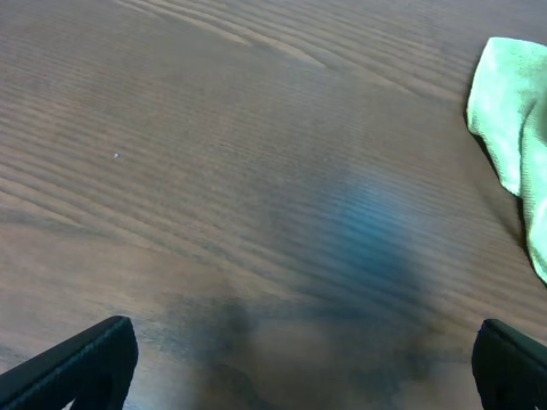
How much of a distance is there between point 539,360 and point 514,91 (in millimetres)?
294

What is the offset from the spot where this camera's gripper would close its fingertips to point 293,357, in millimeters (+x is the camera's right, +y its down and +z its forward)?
(4, 42, 89)

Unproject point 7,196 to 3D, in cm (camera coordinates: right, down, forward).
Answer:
(-14.6, -0.5, 21.4)

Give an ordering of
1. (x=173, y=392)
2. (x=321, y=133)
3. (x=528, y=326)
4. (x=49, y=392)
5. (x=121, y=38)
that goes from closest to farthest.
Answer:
1. (x=49, y=392)
2. (x=173, y=392)
3. (x=528, y=326)
4. (x=321, y=133)
5. (x=121, y=38)

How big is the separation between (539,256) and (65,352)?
25.1 cm

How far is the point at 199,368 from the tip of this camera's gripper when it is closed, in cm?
10.3

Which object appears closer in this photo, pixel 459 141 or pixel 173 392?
pixel 173 392

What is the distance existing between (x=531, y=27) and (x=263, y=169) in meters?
0.327

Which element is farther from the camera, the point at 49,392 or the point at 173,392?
the point at 173,392

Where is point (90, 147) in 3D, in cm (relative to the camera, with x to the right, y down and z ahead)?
(-11.2, -3.5, 23.5)

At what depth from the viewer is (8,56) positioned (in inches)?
10.49

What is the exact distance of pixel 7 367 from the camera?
173 millimetres

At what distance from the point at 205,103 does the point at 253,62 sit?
5.6 centimetres

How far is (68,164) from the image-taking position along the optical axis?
228 millimetres

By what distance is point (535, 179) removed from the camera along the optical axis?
23.6 cm

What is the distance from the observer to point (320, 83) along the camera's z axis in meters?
0.280

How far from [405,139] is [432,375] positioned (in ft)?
0.512

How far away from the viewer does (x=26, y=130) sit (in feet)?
0.778

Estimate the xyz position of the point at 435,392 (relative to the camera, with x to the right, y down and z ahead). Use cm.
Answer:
(8.2, 9.5, 17.9)

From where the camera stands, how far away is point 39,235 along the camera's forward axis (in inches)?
8.07

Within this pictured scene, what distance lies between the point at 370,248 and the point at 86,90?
214 mm

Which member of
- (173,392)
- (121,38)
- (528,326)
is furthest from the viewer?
(121,38)

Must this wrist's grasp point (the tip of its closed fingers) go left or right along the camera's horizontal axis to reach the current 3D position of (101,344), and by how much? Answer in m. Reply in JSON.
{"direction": "left", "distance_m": 0.044}

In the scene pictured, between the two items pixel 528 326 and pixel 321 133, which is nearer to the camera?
pixel 528 326

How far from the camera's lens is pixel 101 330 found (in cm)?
8.5

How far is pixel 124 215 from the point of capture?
214mm

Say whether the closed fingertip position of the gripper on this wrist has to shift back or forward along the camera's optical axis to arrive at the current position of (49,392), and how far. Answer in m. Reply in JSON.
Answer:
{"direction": "back", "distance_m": 0.027}
